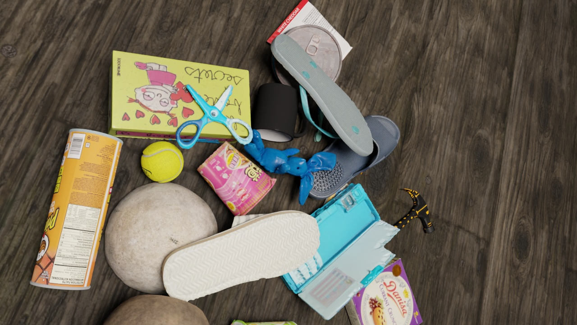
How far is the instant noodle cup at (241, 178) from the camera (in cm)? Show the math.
Edge pixels: (212, 152), (259, 201)
True span across the line of sight ≈ 11.5 cm
Span in the image = sqrt((259 - 212)^2 + (201 - 152)^2) = 68 px
Focal length ≈ 410 px
Distance = focal length * true span / span in the image = 410 * 11.5 / 68 = 69.3 cm
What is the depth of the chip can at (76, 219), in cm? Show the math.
Edge pixels: (99, 132), (58, 289)
True span across the line of sight ≈ 23.2 cm
Span in the image = sqrt((99 - 58)^2 + (289 - 132)^2) = 162 px
Distance = focal length * true span / span in the image = 410 * 23.2 / 162 = 58.7 cm
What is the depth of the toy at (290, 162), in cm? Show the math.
Edge pixels: (253, 129), (314, 179)
True span across the line of sight ≈ 14.2 cm
Span in the image = sqrt((314 - 253)^2 + (179 - 129)^2) = 79 px
Distance = focal length * true span / span in the image = 410 * 14.2 / 79 = 73.7 cm
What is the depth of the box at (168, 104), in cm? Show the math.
Edge pixels: (109, 93), (250, 102)
True span across the line of sight ≈ 23.2 cm
Span in the image = sqrt((250 - 109)^2 + (102 - 93)^2) = 141 px
Distance = focal length * true span / span in the image = 410 * 23.2 / 141 = 67.5 cm
